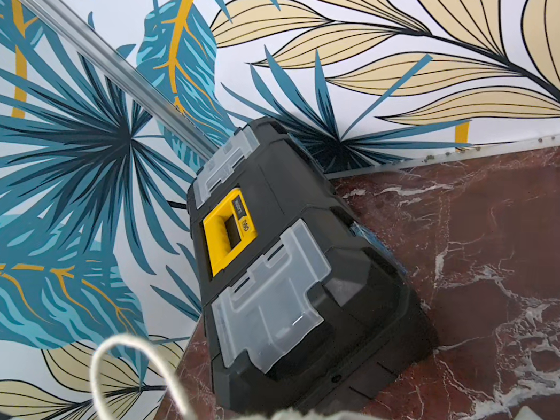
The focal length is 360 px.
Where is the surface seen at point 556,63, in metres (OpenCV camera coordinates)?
(0.312, -0.153, 0.383)

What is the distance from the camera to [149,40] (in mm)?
647

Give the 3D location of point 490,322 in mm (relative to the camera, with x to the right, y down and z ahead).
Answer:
(228, 113, 357)

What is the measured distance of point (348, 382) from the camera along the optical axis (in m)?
0.340

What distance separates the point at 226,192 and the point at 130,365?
0.416 m

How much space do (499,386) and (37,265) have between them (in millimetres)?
682

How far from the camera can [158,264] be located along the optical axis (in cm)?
76.2

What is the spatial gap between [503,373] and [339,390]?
0.165 metres

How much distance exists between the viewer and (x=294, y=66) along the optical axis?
555 millimetres

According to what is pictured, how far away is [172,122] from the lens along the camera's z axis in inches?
30.97

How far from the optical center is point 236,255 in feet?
1.362

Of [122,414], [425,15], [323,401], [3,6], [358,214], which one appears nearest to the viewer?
[323,401]

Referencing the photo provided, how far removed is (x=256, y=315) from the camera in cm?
33.5

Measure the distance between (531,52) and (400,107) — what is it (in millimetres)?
175

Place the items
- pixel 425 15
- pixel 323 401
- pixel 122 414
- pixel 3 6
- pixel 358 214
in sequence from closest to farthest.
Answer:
pixel 323 401 < pixel 425 15 < pixel 358 214 < pixel 3 6 < pixel 122 414

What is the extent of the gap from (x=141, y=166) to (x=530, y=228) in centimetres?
67.5

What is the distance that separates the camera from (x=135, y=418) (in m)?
0.710

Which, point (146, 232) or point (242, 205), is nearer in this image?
point (242, 205)

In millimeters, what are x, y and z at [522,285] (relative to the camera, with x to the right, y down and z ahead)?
(263, 75, 356)

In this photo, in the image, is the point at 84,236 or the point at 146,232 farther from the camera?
the point at 146,232

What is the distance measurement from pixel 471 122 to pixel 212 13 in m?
0.392

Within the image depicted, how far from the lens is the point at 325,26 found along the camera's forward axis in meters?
0.481

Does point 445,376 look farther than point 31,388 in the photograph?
No
